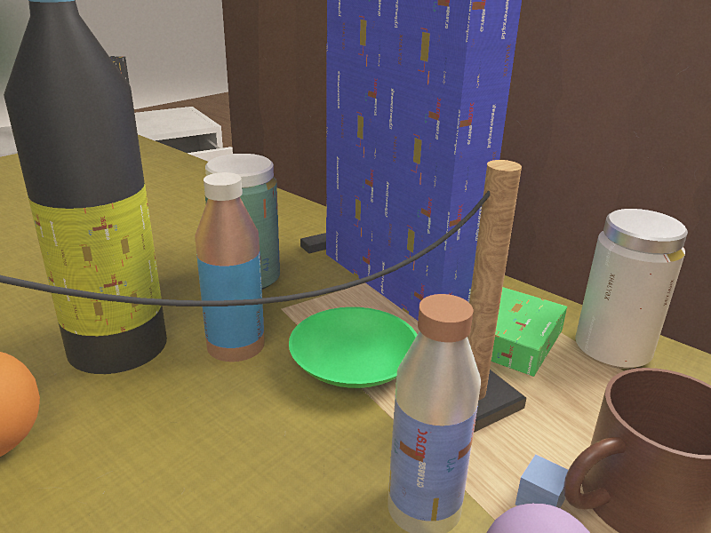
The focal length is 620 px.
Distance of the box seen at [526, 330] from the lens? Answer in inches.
22.1 in.
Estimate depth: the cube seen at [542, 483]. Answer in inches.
16.1 in.
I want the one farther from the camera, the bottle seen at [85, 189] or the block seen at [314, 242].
The block.
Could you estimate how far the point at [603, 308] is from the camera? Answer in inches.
21.3 in.
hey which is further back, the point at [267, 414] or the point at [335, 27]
The point at [335, 27].
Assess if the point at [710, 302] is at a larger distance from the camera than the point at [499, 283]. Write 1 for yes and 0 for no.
1
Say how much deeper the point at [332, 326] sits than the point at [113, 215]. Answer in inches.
4.3 in.
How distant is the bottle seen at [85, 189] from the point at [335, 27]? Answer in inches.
11.6 in.
